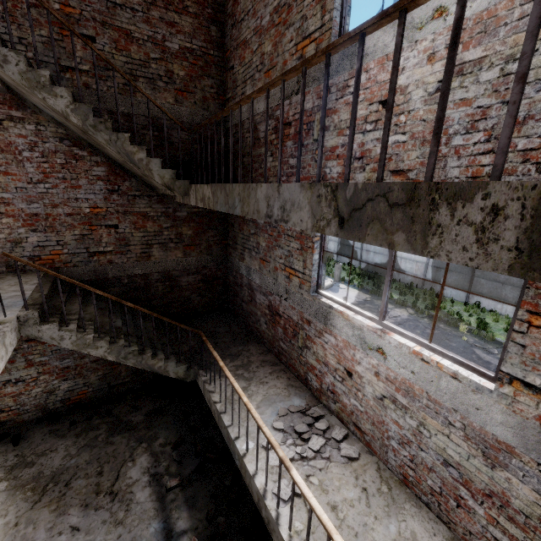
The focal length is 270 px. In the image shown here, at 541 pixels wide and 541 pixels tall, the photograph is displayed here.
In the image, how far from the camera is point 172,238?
6.75 metres

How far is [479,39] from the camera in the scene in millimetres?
2219

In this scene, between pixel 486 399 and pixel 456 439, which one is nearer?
pixel 486 399

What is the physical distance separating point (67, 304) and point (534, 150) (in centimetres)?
647

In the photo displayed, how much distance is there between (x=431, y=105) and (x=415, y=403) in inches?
124

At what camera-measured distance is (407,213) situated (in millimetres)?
1251

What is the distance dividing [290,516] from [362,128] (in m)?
4.39

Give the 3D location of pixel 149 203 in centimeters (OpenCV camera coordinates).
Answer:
(-282, -156, 629)

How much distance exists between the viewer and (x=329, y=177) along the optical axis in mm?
3865

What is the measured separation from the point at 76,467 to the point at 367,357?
591 cm

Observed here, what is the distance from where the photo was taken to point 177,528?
171 inches

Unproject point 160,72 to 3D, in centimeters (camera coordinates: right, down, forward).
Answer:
(-234, -421, 574)

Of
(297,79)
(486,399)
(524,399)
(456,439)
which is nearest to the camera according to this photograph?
(524,399)

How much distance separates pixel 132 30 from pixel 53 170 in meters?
3.17

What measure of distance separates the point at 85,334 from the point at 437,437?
4.90 meters

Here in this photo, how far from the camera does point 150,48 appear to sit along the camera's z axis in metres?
5.56

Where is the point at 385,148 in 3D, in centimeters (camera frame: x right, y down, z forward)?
(60, -63, 140)

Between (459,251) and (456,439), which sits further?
(456,439)

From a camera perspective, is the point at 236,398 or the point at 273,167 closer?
the point at 236,398

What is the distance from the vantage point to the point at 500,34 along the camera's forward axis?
210cm

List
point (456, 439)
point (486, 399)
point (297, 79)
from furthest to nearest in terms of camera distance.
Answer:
point (297, 79), point (456, 439), point (486, 399)

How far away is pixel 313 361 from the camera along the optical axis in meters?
4.70

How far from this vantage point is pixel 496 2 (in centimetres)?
210
